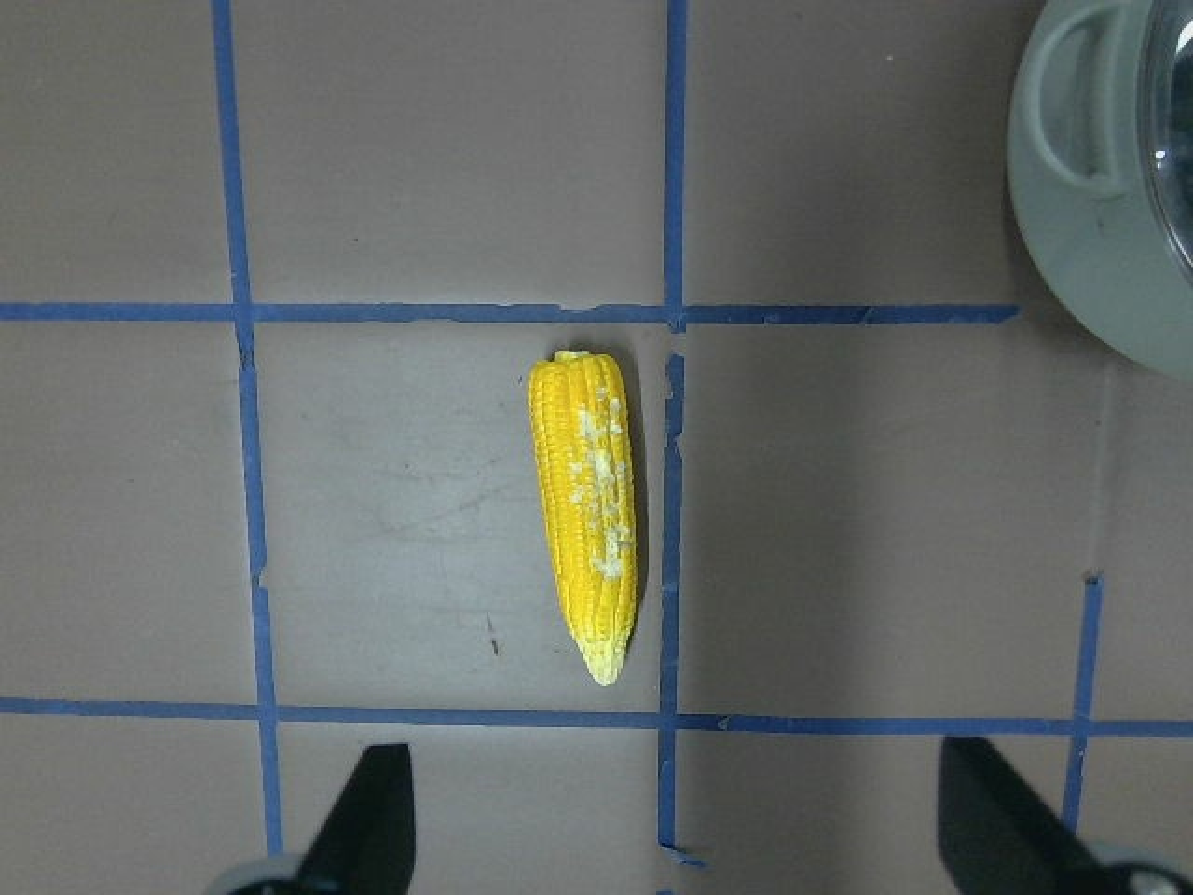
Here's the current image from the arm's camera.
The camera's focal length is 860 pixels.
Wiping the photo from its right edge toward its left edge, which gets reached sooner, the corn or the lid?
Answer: the lid
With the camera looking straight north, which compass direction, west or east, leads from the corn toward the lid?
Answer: east
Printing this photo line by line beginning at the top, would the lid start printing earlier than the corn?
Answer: yes
